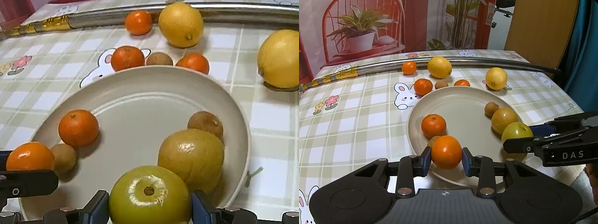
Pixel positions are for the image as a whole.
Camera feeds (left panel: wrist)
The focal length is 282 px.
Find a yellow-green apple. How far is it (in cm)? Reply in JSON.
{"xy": [149, 209], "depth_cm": 11.8}
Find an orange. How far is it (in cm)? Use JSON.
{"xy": [29, 156], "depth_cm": 20.8}
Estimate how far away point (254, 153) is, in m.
0.23
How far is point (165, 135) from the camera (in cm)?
25.7
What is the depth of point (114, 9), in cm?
44.1
